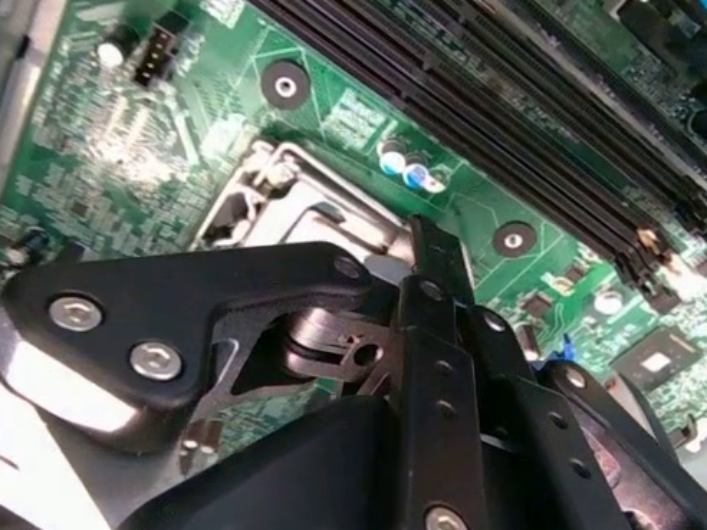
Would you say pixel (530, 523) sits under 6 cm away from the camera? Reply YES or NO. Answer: NO
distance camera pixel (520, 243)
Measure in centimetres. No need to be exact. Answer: Roughly 16 cm from the viewpoint.
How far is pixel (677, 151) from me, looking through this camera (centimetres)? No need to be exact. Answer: Looks like 12 cm.
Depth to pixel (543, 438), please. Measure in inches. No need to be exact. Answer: 3 in, roughly.
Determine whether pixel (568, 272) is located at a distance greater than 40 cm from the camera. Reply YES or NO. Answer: NO
